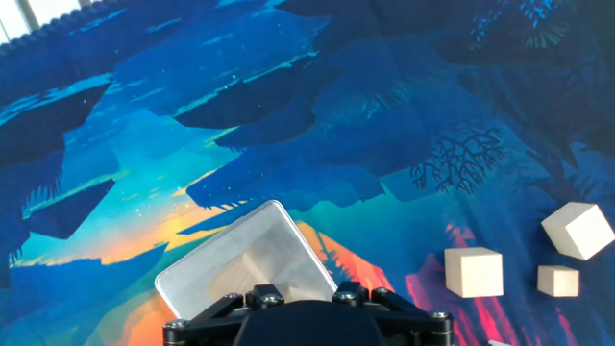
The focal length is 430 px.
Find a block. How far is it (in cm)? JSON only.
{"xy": [578, 227], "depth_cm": 31.8}
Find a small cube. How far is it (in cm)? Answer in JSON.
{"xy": [558, 278], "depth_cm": 32.9}
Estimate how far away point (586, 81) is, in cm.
35.1
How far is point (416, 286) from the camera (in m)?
0.338
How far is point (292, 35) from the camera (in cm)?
32.9
